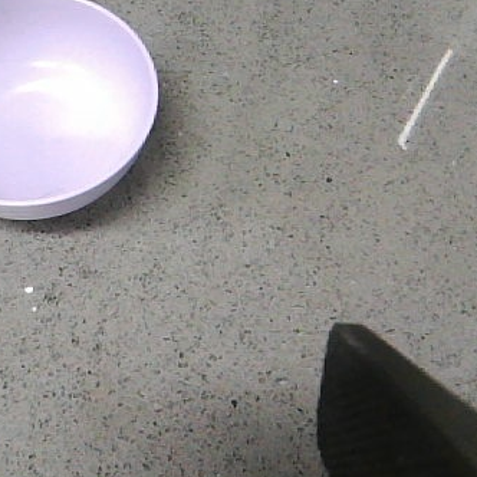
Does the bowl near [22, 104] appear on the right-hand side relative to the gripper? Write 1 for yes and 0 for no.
0
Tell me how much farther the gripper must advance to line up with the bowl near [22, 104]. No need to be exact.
I'd say 30 centimetres.
